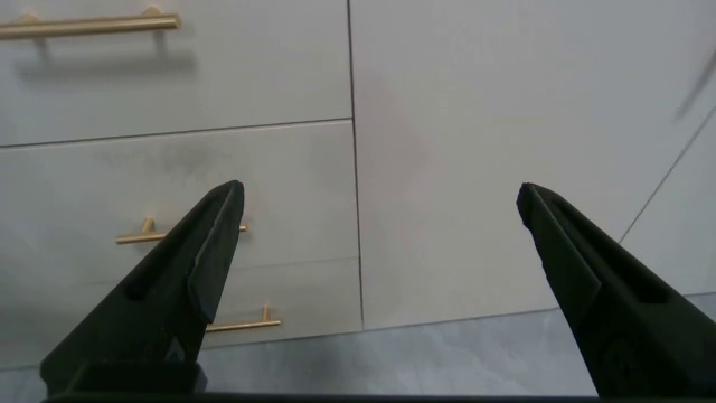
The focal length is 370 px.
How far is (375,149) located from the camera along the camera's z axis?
38.5cm

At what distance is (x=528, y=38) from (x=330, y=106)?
183 millimetres

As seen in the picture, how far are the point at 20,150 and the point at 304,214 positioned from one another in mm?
279

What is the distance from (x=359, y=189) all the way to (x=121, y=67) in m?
0.25

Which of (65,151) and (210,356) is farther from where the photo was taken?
(210,356)

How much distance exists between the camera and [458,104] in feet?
1.17

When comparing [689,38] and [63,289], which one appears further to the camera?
[63,289]

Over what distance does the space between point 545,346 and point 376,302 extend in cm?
38.3

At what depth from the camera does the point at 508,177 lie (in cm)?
44.1

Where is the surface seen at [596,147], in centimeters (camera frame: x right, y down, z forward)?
(27.8, -6.1, 41.8)

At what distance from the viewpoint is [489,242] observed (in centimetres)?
53.3

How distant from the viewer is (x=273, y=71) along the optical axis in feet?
1.02

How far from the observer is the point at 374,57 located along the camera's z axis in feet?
1.03

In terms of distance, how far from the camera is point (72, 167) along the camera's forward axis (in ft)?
1.17

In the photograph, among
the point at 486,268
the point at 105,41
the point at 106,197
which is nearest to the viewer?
the point at 105,41

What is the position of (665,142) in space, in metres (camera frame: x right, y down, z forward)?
(0.366, -0.068, 0.427)

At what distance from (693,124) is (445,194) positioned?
290 millimetres

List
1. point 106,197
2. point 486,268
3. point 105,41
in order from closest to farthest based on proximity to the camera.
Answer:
point 105,41, point 106,197, point 486,268

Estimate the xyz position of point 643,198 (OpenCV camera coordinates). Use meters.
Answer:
(0.403, -0.002, 0.505)

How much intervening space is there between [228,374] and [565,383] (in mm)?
647

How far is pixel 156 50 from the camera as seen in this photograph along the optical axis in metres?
0.29

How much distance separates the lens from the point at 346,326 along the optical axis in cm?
65.9

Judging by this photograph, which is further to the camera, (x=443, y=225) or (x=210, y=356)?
(x=210, y=356)
